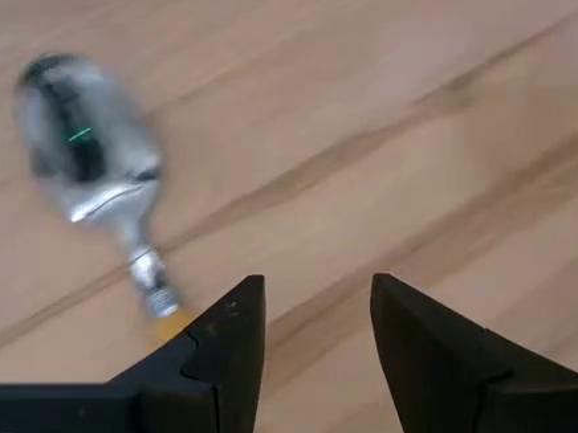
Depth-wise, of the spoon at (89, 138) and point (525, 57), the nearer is the spoon at (89, 138).
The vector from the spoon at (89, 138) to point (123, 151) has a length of 12 millimetres.
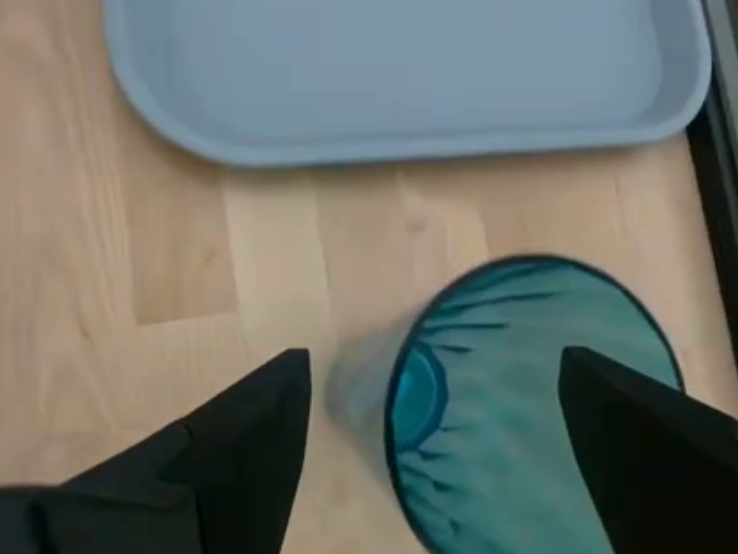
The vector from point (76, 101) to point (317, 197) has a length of 121 millimetres.
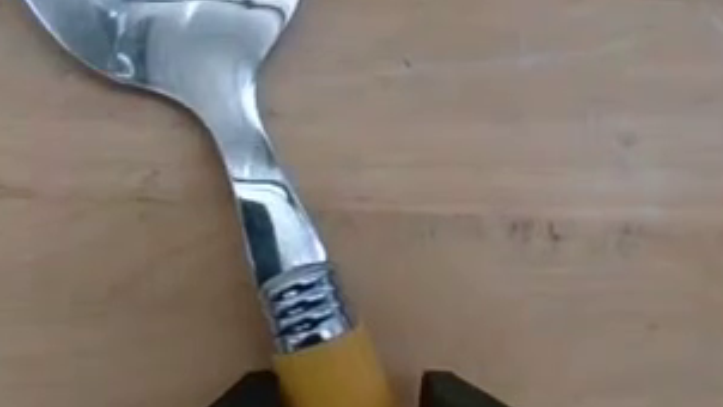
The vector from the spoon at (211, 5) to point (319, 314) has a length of 40 millimetres.
